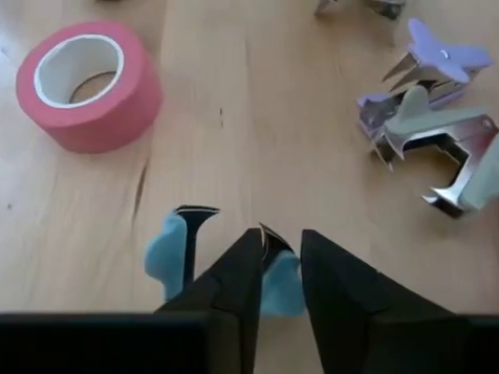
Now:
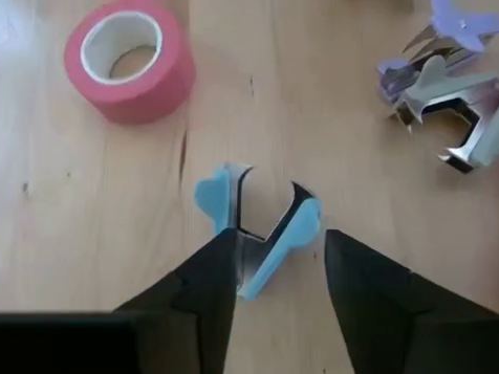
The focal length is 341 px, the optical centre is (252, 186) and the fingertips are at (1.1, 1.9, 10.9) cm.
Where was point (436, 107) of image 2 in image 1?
[419, 143]
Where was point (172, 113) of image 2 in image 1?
[132, 143]
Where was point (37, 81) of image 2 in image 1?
out of view
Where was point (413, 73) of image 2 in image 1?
[395, 107]
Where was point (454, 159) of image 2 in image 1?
[441, 201]
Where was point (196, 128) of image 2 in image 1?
[158, 159]
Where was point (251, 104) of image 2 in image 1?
[219, 135]
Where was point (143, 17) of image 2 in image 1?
[106, 40]
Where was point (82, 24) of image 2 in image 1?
[40, 46]
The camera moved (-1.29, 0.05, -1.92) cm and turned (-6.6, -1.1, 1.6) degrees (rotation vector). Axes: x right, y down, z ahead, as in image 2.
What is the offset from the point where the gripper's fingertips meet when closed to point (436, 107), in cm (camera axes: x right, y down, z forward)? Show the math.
Same point in image 1: (419, 143)
Lens distortion: small
Without the rotation = (419, 143) rotated by (6.6, 1.1, -1.6) degrees = (429, 97)
Parallax in y = 97 - 107 = -10 px
Pixels from centre = 97 - 186 = -89 px
Depth = (focal length · move down - pixels from centre · move ahead) / parallax = (341 · 0.05 - (-89) · (-1.92)) / (-10) = (17.05 - 170.88) / (-10) = -153.83 / (-10) = 15.4 cm
Right of the camera = (x - centre x) · depth / focal length = (436 - 252) · 15.4 / 341 = 8.3 cm
Down from the camera = (y - centre y) · depth / focal length = (107 - 186) · 15.4 / 341 = -3.6 cm
From the fingertips = (right, down, depth) - fingertips = (8.3, -3.6, 15.4) - (1.1, 1.9, 10.9) = (7.2, -5.5, 4.5) cm
Between the fingers? no
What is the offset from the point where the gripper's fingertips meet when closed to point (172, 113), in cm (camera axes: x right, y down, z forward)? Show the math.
Same point in image 1: (132, 143)
Lens distortion: small
Without the rotation = (132, 143) rotated by (6.6, 1.1, -1.6) degrees = (135, 106)
Parallax in x = 135 - 172 = -37 px
Pixels from centre = 135 - 252 = -117 px
Depth = (focal length · move right - pixels from centre · move ahead) / parallax = (341 · (-1.29) - (-117) · (-1.92)) / (-37) = (-439.89 - 224.64) / (-37) = -664.53 / (-37) = 18.0 cm
Right of the camera = (x - centre x) · depth / focal length = (172 - 252) · 18.0 / 341 = -4.2 cm
Down from the camera = (y - centre y) · depth / focal length = (113 - 186) · 18.0 / 341 = -3.9 cm
From the fingertips = (right, down, depth) - fingertips = (-4.2, -3.9, 18.0) - (1.1, 1.9, 10.9) = (-5.3, -5.8, 7.1) cm
Between the fingers? no
